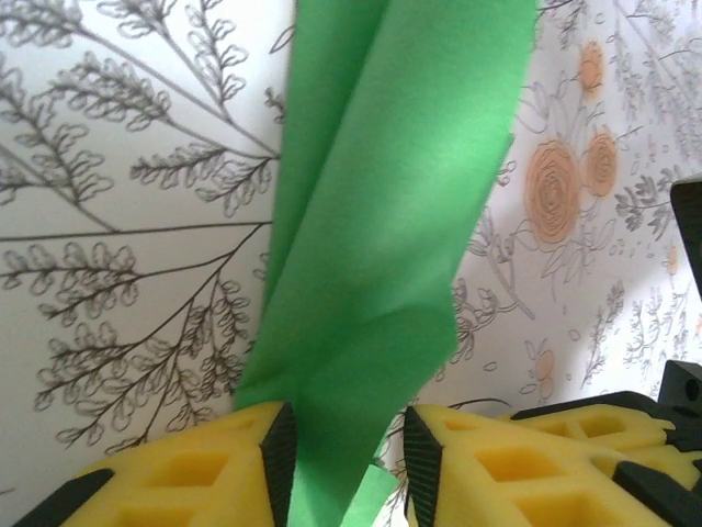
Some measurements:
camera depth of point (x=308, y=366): 9.2cm
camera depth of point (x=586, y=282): 18.0cm
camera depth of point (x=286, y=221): 9.2cm
